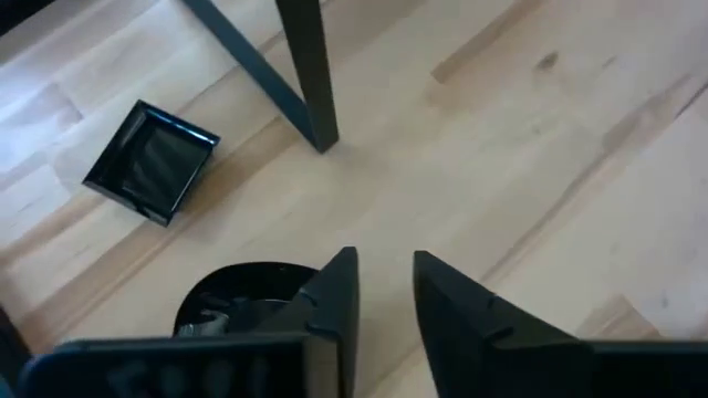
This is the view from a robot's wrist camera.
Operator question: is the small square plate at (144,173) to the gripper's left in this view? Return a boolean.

true

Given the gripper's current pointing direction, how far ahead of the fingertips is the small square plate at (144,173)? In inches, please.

I'd say 4.7 in.

